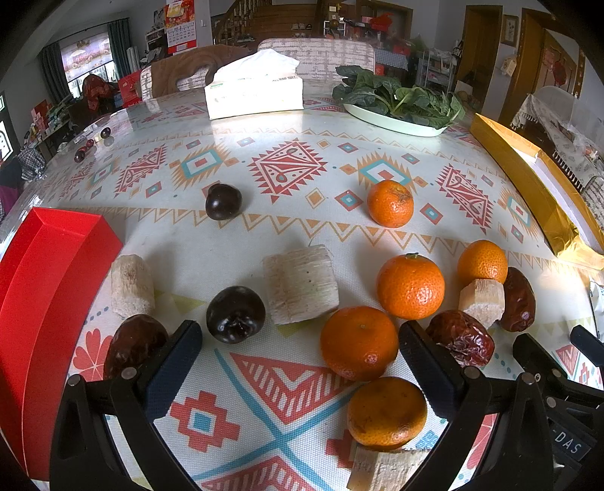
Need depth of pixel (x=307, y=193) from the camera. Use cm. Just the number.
17.7
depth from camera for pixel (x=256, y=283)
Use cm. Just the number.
13.1
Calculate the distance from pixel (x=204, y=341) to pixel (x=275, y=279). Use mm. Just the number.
55
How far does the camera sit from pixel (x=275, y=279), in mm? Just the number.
98
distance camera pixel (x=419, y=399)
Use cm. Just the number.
7.1
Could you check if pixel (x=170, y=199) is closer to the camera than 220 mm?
Yes
